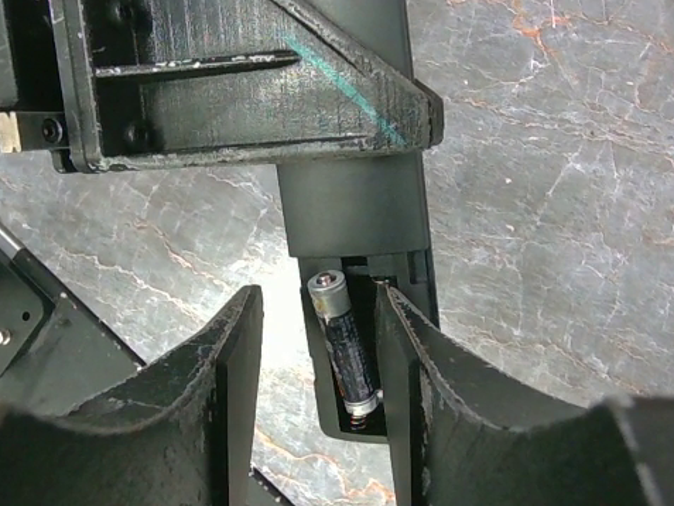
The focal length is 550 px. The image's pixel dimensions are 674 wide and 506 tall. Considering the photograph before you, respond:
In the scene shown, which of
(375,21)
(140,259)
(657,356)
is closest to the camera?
(375,21)

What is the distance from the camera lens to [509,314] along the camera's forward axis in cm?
30.1

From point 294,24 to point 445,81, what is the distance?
0.700 ft

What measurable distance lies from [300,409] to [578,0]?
28.2 centimetres

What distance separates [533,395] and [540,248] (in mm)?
237

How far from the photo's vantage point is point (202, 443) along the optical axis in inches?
2.98

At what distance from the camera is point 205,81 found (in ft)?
0.45

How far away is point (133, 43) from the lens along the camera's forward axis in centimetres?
13.8

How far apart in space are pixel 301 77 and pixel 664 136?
246 mm

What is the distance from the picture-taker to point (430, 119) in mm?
124

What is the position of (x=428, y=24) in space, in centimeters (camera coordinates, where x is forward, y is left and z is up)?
(32.6, -5.5, 13.7)

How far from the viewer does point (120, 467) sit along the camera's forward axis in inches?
1.85

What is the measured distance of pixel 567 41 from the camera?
308 mm

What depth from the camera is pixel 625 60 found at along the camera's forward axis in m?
0.30

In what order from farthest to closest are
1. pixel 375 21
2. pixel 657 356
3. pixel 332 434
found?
pixel 657 356, pixel 332 434, pixel 375 21

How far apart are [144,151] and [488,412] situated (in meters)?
0.11

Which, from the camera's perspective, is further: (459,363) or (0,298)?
(0,298)

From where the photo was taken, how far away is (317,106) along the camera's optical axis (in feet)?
0.42

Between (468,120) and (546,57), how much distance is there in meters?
0.06

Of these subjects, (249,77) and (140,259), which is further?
(140,259)

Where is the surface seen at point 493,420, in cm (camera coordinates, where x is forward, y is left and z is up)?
(6.6, -1.8, -2.0)

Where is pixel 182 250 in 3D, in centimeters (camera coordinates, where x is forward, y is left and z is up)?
(34.7, 9.7, 0.1)

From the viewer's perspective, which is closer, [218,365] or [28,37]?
[218,365]
